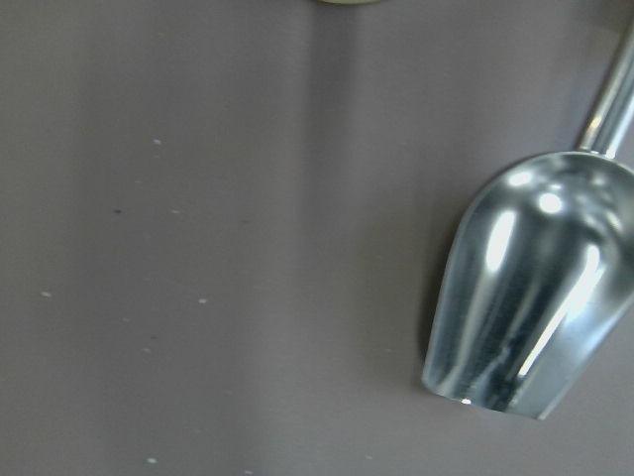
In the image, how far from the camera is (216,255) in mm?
257

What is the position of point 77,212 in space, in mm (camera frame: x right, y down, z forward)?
(-134, -13, 256)

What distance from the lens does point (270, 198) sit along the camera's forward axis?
0.842ft

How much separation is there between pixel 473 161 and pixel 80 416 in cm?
26.6

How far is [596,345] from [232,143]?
23.8cm

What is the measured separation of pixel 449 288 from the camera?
262 mm

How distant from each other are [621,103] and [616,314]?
12.1cm

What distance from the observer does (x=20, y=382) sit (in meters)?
0.257

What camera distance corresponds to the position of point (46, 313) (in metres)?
0.258

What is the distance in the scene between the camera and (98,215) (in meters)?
0.257

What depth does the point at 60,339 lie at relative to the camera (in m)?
0.257

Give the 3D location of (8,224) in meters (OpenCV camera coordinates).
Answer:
(-0.172, -0.007, 0.254)

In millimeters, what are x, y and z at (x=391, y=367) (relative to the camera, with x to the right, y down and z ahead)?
(43, 75, 263)

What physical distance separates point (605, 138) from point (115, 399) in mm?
316

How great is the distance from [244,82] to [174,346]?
0.154m

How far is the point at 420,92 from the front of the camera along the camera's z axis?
25.8 cm

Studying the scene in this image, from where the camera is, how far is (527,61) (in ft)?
0.848

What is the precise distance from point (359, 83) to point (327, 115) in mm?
25
